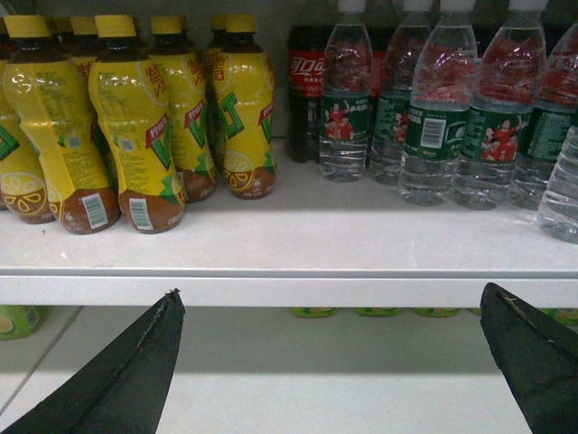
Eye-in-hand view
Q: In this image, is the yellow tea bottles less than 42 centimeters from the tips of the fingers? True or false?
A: true
